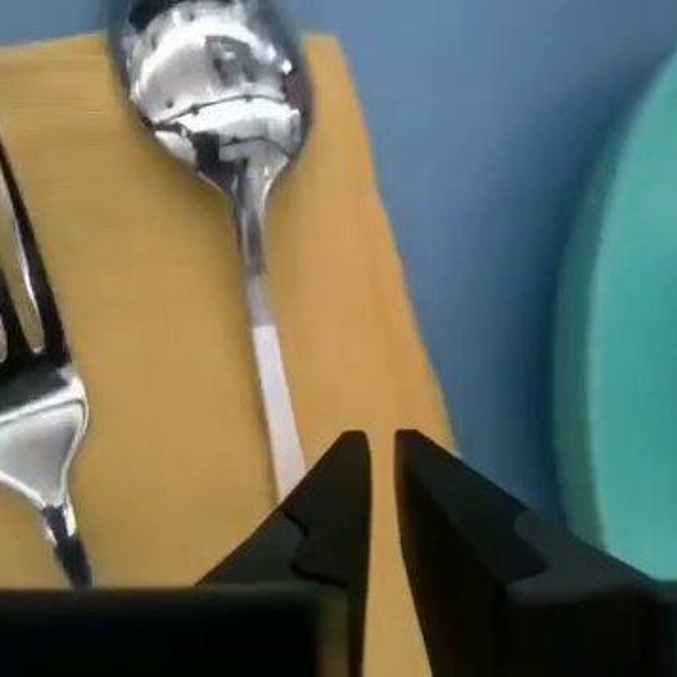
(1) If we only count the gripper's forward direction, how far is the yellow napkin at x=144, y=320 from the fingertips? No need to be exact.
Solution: 1 in.
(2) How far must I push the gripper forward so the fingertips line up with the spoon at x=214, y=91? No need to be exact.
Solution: 2 in.
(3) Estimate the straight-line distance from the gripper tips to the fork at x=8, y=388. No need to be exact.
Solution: 3 in.
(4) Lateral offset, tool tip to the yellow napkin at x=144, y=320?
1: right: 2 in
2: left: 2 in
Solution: 2
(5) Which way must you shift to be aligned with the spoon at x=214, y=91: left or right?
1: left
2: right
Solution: 1
